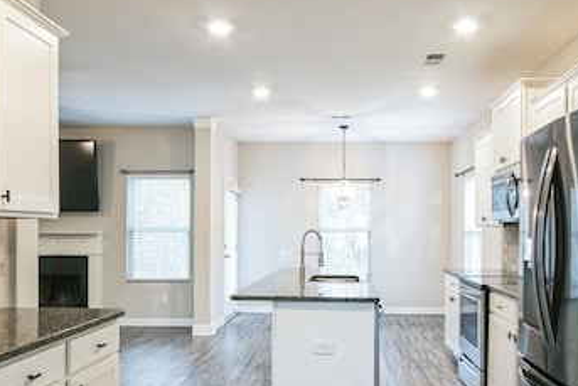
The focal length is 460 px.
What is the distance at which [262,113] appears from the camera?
5.89 m

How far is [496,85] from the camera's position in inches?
174

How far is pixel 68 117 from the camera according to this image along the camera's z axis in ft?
21.2

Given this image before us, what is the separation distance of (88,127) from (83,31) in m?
3.53

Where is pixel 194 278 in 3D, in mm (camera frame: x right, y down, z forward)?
(-1167, 1138, 6102)

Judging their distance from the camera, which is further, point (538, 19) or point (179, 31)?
point (179, 31)

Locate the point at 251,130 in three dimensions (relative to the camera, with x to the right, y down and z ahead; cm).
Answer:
(-47, -88, 688)

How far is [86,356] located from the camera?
6.97ft

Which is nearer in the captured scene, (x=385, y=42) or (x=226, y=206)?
(x=385, y=42)

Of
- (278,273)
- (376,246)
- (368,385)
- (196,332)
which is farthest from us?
(376,246)

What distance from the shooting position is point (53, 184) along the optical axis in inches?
98.7

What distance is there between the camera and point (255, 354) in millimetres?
5012

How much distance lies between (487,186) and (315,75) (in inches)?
77.2

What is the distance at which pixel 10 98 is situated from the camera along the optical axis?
7.36ft

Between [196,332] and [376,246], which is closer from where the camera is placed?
[196,332]

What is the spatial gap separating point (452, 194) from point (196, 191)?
3.84 m

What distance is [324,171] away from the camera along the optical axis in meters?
7.40

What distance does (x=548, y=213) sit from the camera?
1786 mm

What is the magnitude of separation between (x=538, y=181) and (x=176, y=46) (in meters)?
2.97

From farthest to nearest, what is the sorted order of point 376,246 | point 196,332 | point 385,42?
point 376,246 → point 196,332 → point 385,42

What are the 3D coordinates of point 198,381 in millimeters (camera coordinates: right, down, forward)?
(-785, 1711, 4154)

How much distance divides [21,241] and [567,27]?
3.70 meters

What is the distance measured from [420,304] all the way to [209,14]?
548 cm
